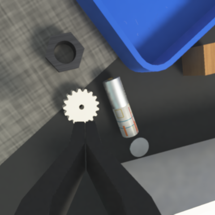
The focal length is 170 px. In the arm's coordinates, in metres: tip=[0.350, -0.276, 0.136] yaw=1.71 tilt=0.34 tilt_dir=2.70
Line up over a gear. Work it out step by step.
Gear: pixel (84, 109)
Where the gripper would land: (75, 119)
Offset right in the image: about 0.009 m
Offset up in the image: about 0.010 m
Image right, in the arm's axes = (cos(yaw), sin(yaw)) = (cos(1.71), sin(1.71)) = (-0.139, 0.990)
Image up, in the arm's axes = (-sin(yaw), cos(yaw)) = (-0.990, -0.139)
Move = offset right * image right + offset up * image up = 0.009 * (-0.139, 0.990) + 0.010 * (-0.990, -0.139) = (-0.011, 0.008) m
Goal = tip + move = (0.350, -0.276) + (-0.011, 0.008) = (0.339, -0.268) m
Distance to move = sqrt((-0.011)^2 + 0.008^2) = 0.014 m
Lined up already (within 0.02 m)? 0.014 < 0.02, so yes
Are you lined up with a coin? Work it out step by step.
Coin: pixel (139, 147)
Where the gripper would land: (75, 119)
Offset right in the image: about 0.077 m
Offset up in the image: about -0.042 m
Image right, in the arm's axes = (cos(yaw), sin(yaw)) = (cos(1.71), sin(1.71)) = (-0.139, 0.990)
Image up, in the arm's axes = (-sin(yaw), cos(yaw)) = (-0.990, -0.139)
Move = offset right * image right + offset up * image up = 0.077 * (-0.139, 0.990) + (-0.042) * (-0.990, -0.139) = (0.031, 0.082) m
Goal = tip + move = (0.350, -0.276) + (0.031, 0.082) = (0.381, -0.194) m
Distance to move = sqrt(0.031^2 + 0.082^2) = 0.088 m
Lined up (within 0.02 m)? 0.088 >= 0.02, so no
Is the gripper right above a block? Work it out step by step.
Block: pixel (206, 59)
Where the gripper would land: (75, 119)
Offset right in the image: about 0.131 m
Offset up in the image: about 0.057 m
Image right, in the arm's axes = (cos(yaw), sin(yaw)) = (cos(1.71), sin(1.71)) = (-0.139, 0.990)
Image up, in the arm's axes = (-sin(yaw), cos(yaw)) = (-0.990, -0.139)
Move = offset right * image right + offset up * image up = 0.131 * (-0.139, 0.990) + 0.057 * (-0.990, -0.139) = (-0.075, 0.122) m
Goal = tip + move = (0.350, -0.276) + (-0.075, 0.122) = (0.275, -0.154) m
Distance to move = sqrt((-0.075)^2 + 0.122^2) = 0.143 m
Lined up (within 0.02 m)? 0.143 >= 0.02, so no
